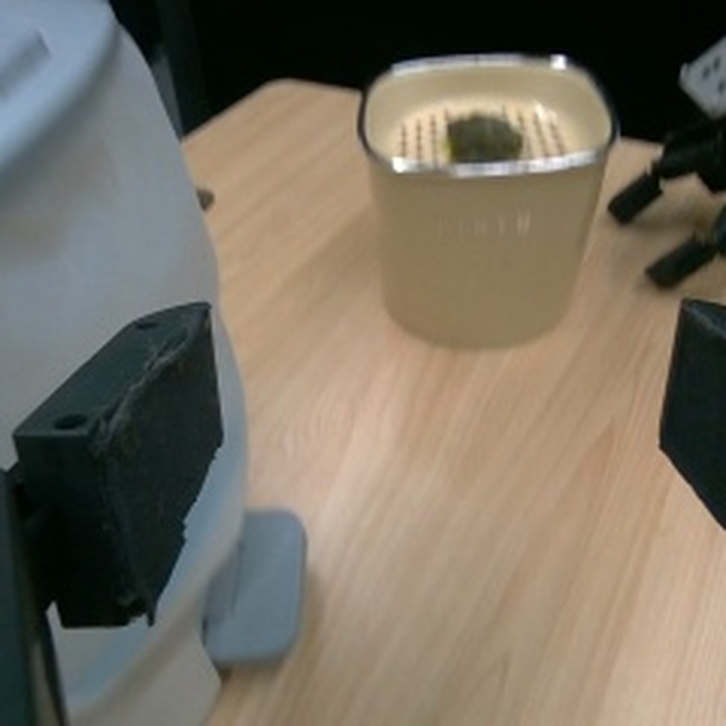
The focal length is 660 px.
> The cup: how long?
close to 0.190 meters
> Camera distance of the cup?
Its depth is about 0.396 meters.
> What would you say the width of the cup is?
roughly 0.124 meters
